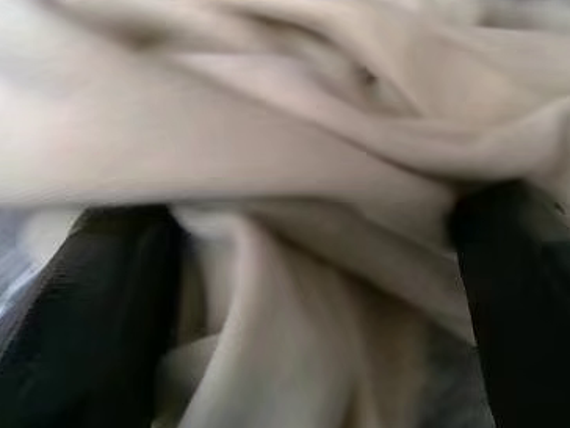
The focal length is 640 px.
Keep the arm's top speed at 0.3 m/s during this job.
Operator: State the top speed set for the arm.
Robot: 0.3 m/s
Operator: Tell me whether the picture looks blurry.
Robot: Yes, the picture looks blurry.
Operator: For my depth test, please say which of the spot at pixel (553,63) and the cream cloth near (282,115) is the farther object.
Robot: the spot at pixel (553,63)
Operator: how far away is the spot at pixel (133,275) from the spot at pixel (448,157)
Robot: 4.2 cm
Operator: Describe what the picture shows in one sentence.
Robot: A crumpled beige cloth fills most of the view, with two dark gripper fingers at the lower left and right.
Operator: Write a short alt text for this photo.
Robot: Blurry close-up of rumpled beige fabric
Operator: Kindly provide the distance between the cream cloth near (282,115) and the spot at pixel (553,63).
Robot: 5.1 cm
Operator: From where this photo was taken, how far away is the spot at pixel (133,275)?
Robot: 6.7 cm
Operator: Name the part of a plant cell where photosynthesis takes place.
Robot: The chloroplast
